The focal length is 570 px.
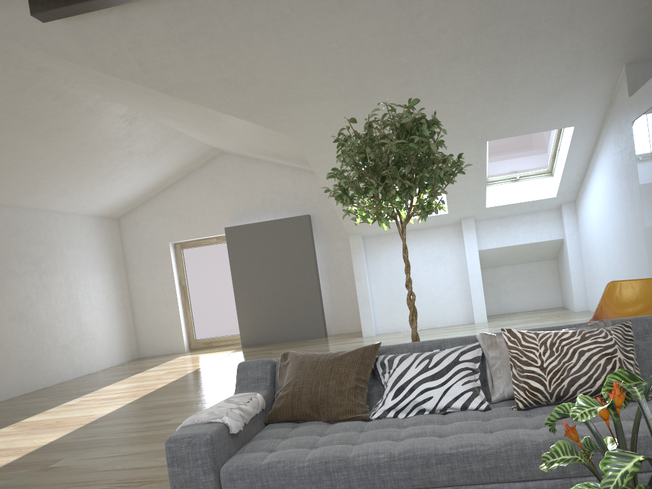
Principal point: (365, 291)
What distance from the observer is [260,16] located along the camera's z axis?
16.3 feet

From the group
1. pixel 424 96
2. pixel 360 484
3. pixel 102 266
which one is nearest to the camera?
pixel 360 484

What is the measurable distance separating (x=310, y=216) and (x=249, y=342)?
8.53 ft

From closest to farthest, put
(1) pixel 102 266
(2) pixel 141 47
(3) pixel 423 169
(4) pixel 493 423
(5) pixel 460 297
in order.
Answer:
(4) pixel 493 423 → (3) pixel 423 169 → (2) pixel 141 47 → (5) pixel 460 297 → (1) pixel 102 266

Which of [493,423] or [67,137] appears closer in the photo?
[493,423]

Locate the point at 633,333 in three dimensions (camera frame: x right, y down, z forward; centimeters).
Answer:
(127, 20, 268)

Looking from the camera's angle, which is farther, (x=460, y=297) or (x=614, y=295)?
(x=460, y=297)

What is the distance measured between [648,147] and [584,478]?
459 centimetres

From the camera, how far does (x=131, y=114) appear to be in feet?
25.4

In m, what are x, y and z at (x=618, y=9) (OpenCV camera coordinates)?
(2.33, -2.59, 5.19)

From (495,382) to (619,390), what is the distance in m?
1.41

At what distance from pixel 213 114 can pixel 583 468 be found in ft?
18.8

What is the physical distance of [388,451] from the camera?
2.10 meters

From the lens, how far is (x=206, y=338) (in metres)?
11.2

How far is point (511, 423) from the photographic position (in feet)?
7.29

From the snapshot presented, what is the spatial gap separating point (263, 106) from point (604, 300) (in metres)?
3.98

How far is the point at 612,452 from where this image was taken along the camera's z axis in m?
1.05

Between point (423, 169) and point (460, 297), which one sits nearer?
point (423, 169)

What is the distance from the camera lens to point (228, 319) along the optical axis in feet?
36.3

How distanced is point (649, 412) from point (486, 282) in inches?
357

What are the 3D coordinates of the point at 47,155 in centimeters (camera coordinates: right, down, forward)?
(-428, -184, 762)

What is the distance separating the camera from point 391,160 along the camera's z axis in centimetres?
322

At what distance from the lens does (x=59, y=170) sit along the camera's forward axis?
8.16 meters
